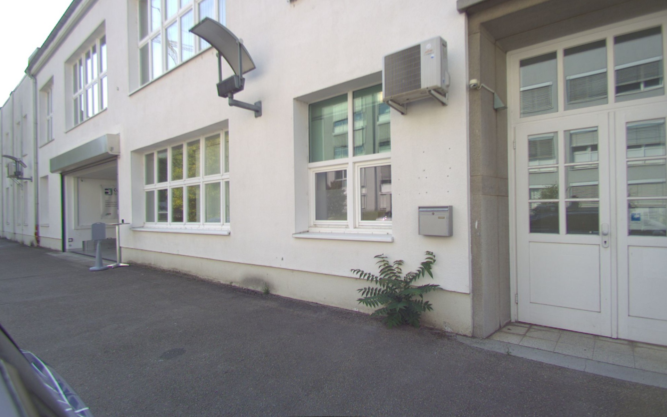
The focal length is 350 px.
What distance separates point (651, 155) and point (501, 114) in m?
1.42

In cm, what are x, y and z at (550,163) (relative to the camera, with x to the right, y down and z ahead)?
(252, -49, 394)

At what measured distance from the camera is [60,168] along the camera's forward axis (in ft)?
42.9

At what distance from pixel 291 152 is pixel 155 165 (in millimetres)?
5665

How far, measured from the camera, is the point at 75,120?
46.7ft

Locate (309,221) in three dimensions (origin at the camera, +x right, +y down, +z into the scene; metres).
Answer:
(-0.31, 0.23, 5.64)

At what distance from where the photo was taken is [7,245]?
19162 mm

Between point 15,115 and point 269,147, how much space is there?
2320cm

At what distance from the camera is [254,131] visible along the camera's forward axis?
19.8ft

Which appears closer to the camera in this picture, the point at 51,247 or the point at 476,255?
the point at 476,255

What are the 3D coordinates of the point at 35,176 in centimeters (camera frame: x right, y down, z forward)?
(-1445, -147, 1710)

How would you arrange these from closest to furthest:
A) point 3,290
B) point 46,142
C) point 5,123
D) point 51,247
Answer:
point 3,290, point 51,247, point 46,142, point 5,123

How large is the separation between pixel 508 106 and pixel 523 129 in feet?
1.06

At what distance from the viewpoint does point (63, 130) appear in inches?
556

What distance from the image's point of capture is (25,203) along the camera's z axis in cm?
1905

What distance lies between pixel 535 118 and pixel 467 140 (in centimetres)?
104

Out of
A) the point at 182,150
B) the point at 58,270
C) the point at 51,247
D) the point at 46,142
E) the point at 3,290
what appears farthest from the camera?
the point at 46,142

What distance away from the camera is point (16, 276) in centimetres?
835

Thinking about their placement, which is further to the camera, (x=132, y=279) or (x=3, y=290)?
(x=132, y=279)

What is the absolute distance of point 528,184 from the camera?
4.00 meters

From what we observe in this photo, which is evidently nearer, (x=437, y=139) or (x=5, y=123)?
(x=437, y=139)

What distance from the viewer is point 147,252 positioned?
29.7ft

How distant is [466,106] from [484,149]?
0.48 m
